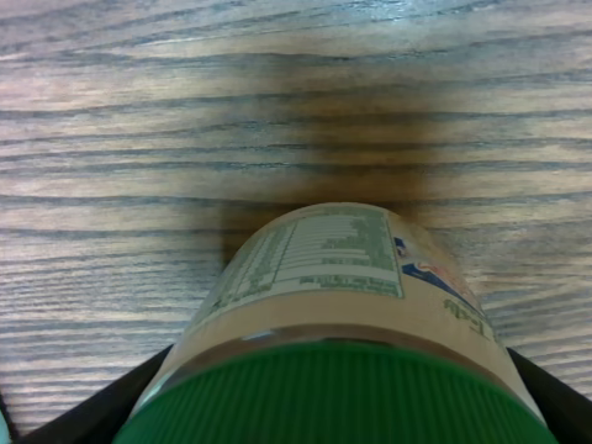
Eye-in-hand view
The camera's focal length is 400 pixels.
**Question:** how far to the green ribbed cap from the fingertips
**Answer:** 0.045 m.

